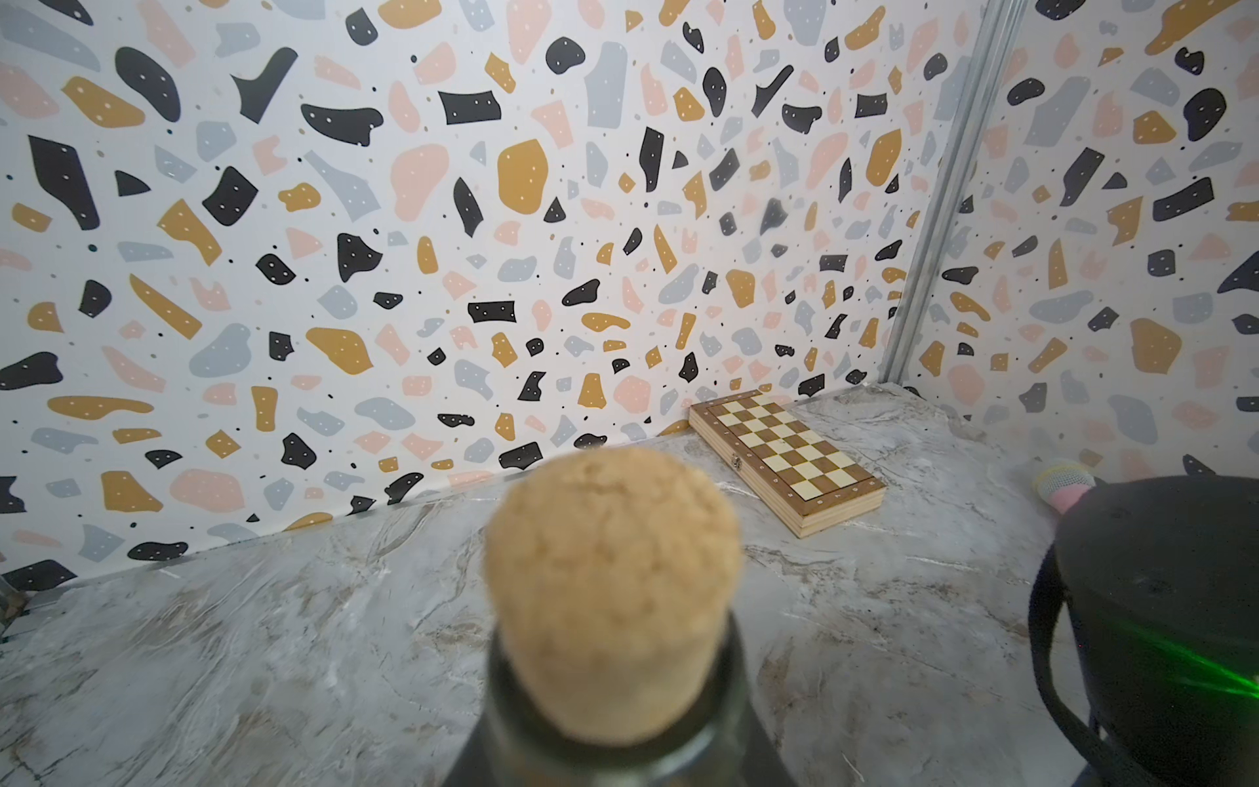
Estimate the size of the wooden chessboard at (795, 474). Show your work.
True span ≈ 24.1 cm
Edges: (703, 403), (850, 517)
Span in the image = sqrt((850 - 703)^2 + (517 - 403)^2) = 186 px
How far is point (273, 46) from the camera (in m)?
0.35
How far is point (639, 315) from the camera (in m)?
0.58
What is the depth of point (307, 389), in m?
0.47
